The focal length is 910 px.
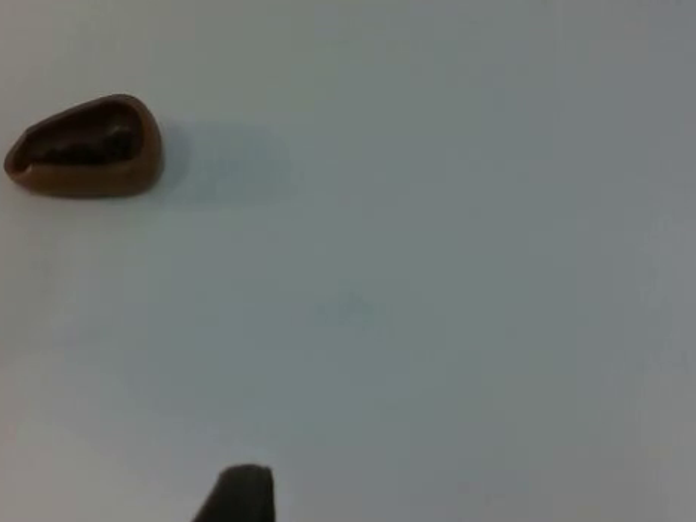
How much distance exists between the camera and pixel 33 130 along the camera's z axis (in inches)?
21.64

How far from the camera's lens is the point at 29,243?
1.732ft

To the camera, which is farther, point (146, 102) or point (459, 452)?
point (146, 102)

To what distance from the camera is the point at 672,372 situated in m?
0.455

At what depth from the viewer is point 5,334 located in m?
0.484

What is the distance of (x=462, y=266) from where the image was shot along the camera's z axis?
19.88 inches

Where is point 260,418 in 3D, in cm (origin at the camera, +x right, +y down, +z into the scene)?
(-4.3, 7.8, 44.4)

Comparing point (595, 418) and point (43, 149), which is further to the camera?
point (43, 149)

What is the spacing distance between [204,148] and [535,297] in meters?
0.230

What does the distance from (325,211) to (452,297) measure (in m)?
0.097

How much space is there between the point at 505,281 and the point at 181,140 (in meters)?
0.230

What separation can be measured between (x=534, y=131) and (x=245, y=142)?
0.182 m

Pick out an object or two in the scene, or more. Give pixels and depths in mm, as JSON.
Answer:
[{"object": "cup", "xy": [84, 148], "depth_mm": 549}]

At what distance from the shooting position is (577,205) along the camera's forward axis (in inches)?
20.99

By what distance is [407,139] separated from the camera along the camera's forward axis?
0.578m

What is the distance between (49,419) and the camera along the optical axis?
447 millimetres

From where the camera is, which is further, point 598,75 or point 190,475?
point 598,75

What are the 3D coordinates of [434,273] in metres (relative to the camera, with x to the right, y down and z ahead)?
(0.048, 0.007, 0.502)
